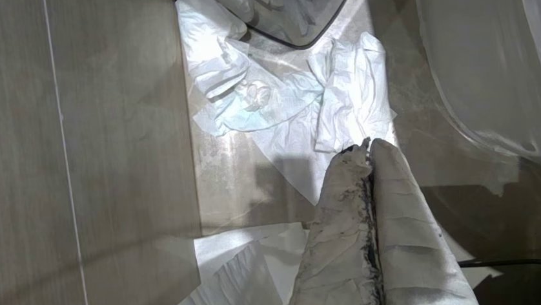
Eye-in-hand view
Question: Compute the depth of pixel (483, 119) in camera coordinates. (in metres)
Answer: approximately 0.54 m

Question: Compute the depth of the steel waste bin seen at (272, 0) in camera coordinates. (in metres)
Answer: approximately 0.55 m

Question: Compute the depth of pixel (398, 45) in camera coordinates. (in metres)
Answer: approximately 0.57 m

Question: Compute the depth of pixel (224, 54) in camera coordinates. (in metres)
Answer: approximately 0.58 m

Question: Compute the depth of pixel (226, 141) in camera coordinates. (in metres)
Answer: approximately 0.61 m

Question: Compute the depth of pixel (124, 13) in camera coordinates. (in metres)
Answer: approximately 0.48 m

